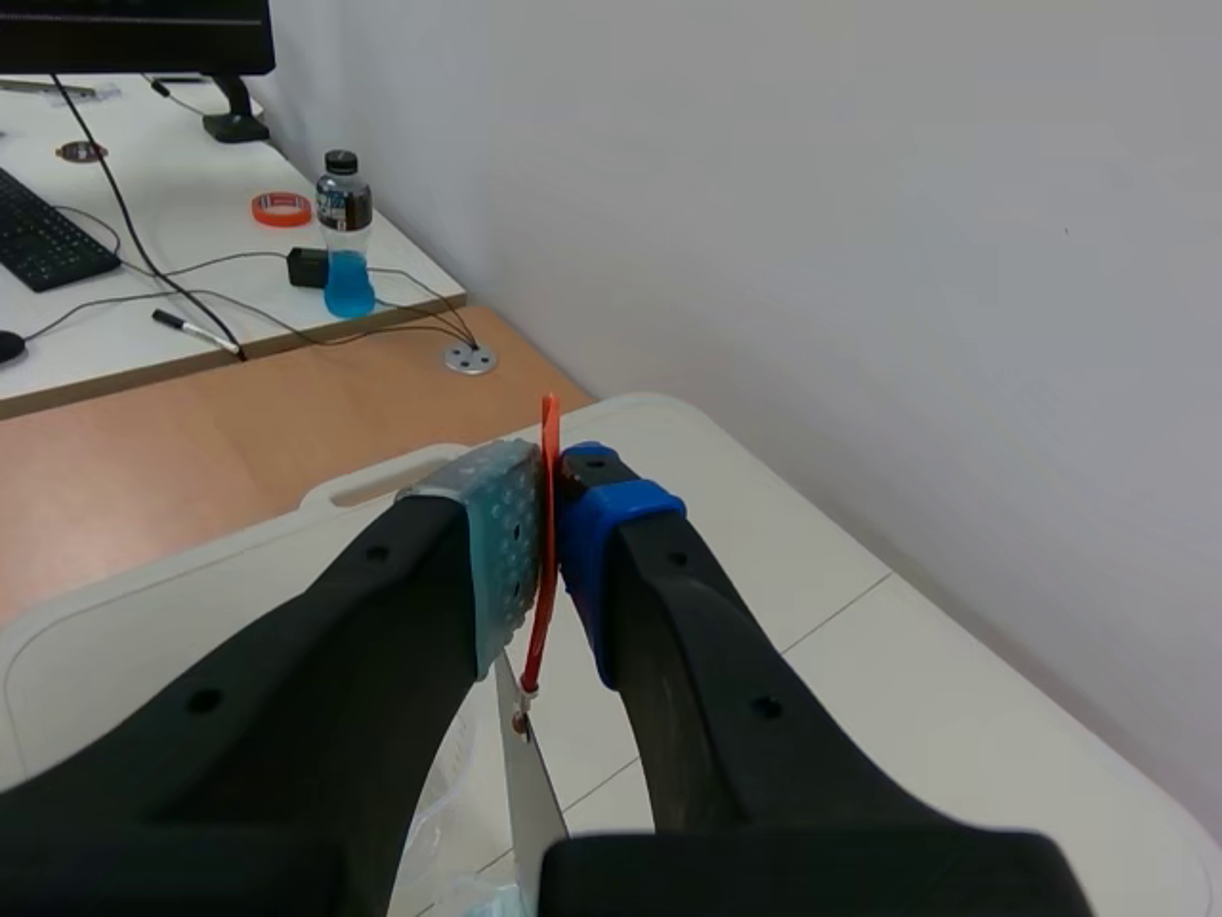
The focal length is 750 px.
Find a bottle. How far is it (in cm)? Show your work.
Pixel: (346, 199)
Opposite edges: (343, 151), (346, 317)
Apparent size = sqrt((346 - 343)**2 + (317 - 151)**2) = 166 px
Real size ~ 22.5 cm
Depth = focal length * real size / apparent size = 750 * 22.5 / 166 = 101.7 cm
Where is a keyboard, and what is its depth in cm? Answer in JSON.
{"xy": [48, 253], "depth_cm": 101.4}
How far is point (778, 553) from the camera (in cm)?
57.2
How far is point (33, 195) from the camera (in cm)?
111.4
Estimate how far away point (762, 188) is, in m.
0.72
